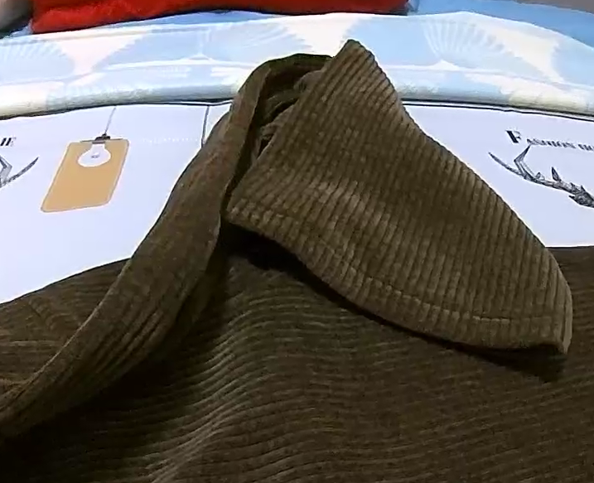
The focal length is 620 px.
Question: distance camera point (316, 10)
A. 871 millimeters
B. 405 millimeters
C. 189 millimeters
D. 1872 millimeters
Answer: A. 871 millimeters

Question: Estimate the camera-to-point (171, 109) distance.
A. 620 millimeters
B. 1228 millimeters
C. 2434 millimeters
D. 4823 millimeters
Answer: A. 620 millimeters

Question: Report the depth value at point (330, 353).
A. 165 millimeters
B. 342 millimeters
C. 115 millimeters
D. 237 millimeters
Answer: B. 342 millimeters

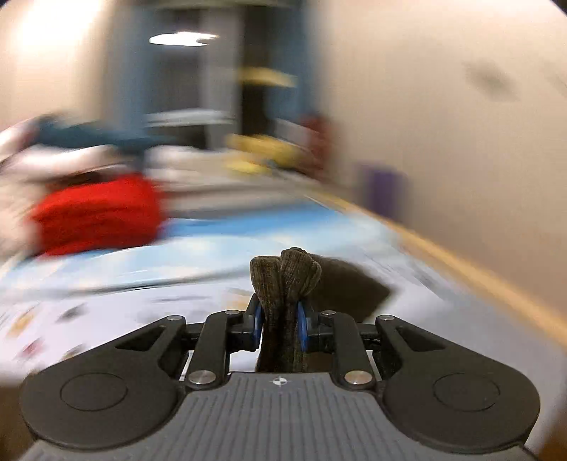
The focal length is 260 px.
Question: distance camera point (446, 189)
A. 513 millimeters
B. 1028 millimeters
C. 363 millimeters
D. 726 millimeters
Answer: B. 1028 millimeters

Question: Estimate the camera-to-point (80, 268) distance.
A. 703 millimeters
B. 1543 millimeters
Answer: A. 703 millimeters

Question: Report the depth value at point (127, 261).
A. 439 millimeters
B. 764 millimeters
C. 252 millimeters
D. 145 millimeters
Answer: B. 764 millimeters

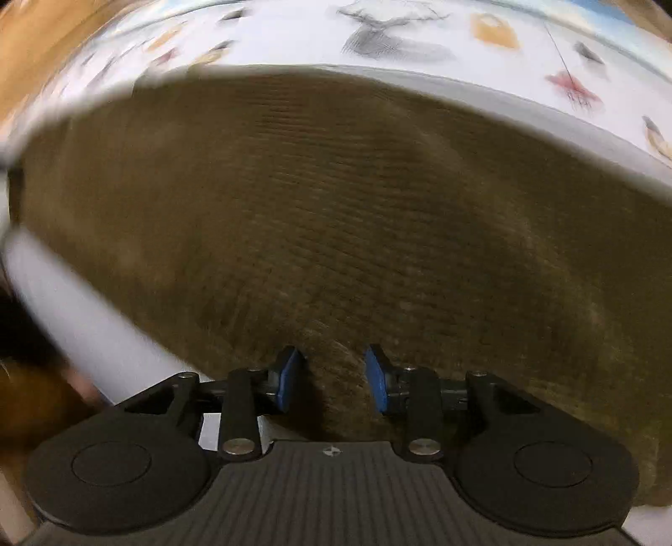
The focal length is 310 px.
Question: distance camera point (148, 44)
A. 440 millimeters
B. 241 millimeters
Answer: A. 440 millimeters

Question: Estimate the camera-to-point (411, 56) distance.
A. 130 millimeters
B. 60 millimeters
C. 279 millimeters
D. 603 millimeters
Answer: C. 279 millimeters

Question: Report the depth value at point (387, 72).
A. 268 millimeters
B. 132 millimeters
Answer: A. 268 millimeters

